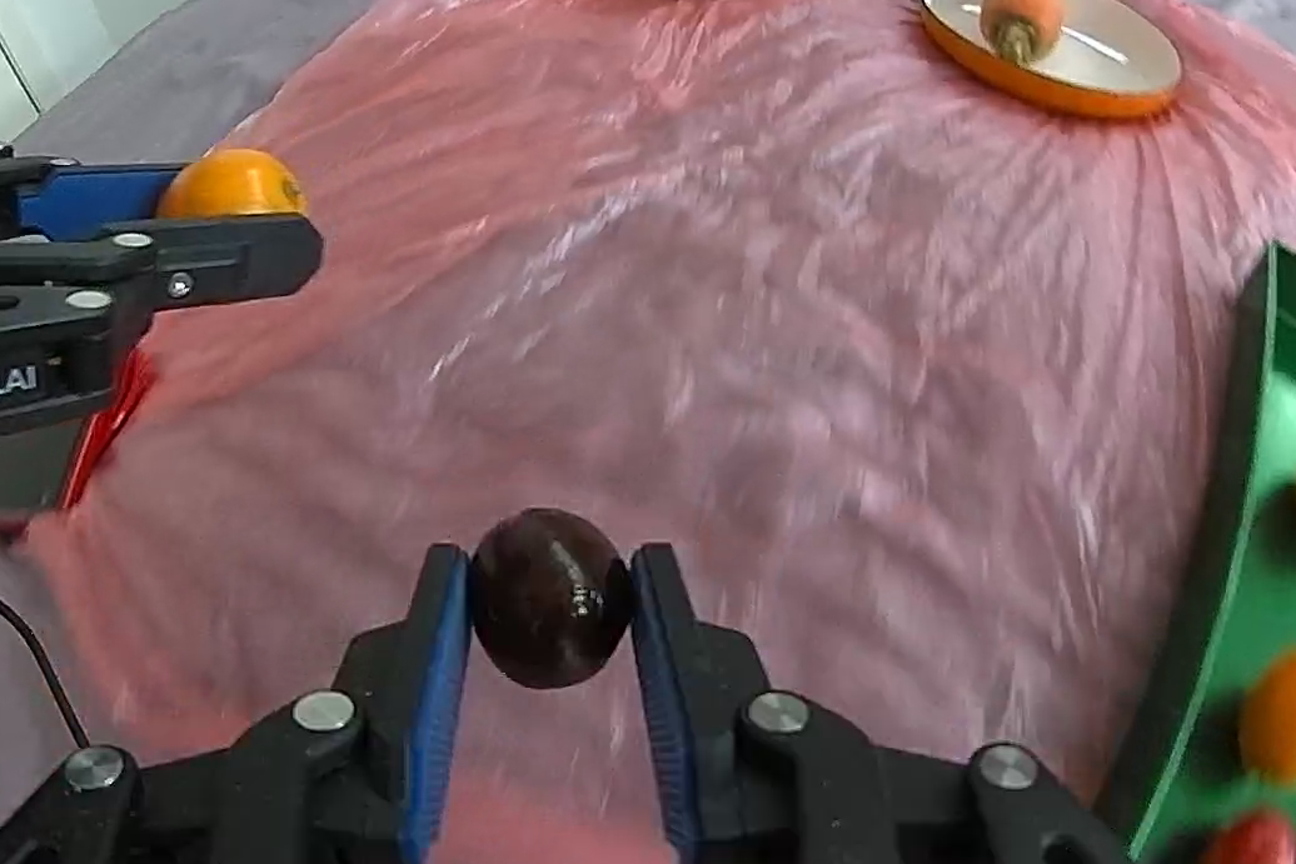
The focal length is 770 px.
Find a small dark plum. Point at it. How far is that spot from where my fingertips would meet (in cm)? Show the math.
Where the fingertips would meet: at (553, 577), depth ≈ 12.9 cm
Small dark plum: at (546, 585), depth ≈ 10.2 cm
Ahead = object depth − fingertip depth = 10.2 − 12.9 = -2.7 cm
Right of the fingertips ≈ -0.1 cm
Down from the fingertips ≈ -0.7 cm
Distance = √(ahead² + right² + down²) = √((-2.7)² + (-0.1)² + (-0.7)²) = 2.8 cm
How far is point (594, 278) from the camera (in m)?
0.292
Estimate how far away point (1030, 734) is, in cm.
16.5
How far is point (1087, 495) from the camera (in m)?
0.200
